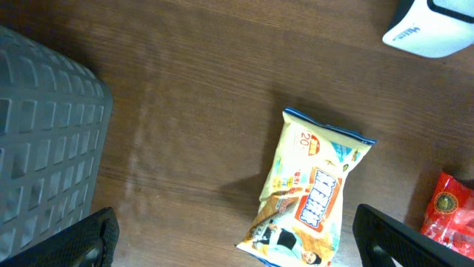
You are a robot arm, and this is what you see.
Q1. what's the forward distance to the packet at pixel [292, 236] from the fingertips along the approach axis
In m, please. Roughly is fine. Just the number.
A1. 0.15

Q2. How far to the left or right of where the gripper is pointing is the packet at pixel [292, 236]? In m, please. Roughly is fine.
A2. right: 0.07

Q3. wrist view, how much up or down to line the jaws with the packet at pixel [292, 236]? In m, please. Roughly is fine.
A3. down: 0.19

